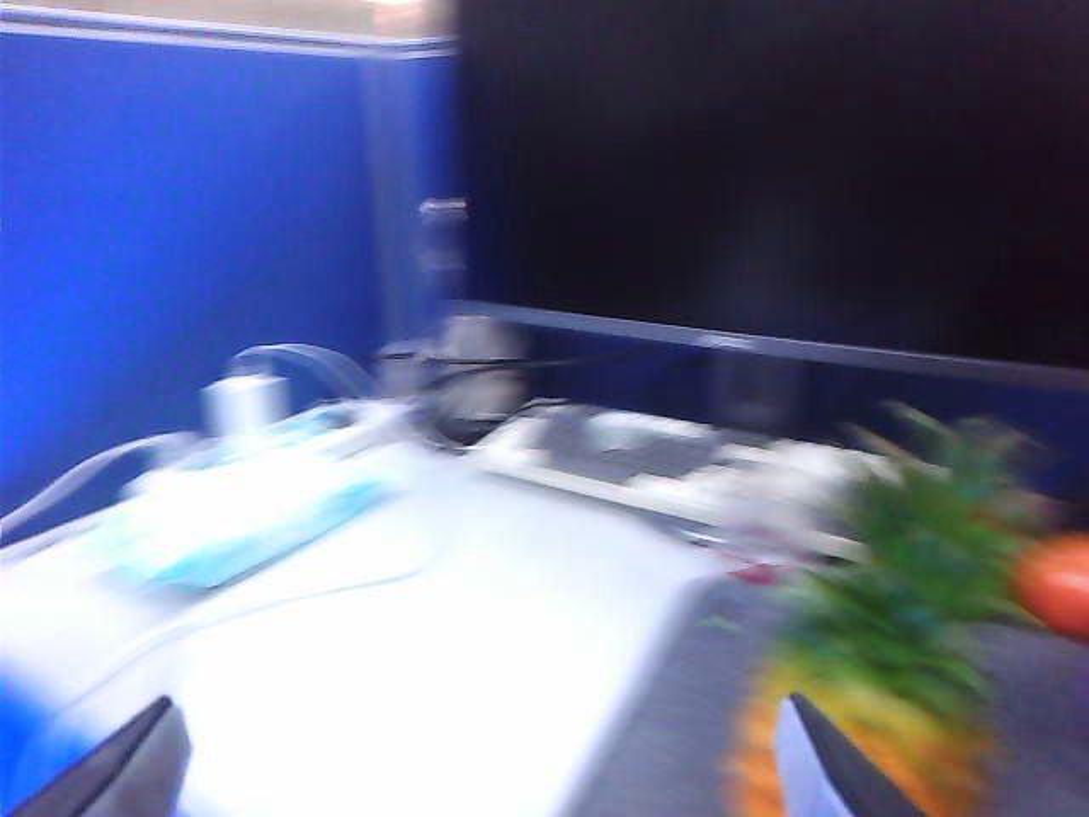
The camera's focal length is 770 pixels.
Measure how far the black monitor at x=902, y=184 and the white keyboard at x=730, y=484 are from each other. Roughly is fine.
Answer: 293 millimetres
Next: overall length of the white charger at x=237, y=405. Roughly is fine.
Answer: 107 millimetres
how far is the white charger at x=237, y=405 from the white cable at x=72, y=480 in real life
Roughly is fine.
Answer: 169 millimetres
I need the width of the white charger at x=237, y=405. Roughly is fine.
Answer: 68 millimetres
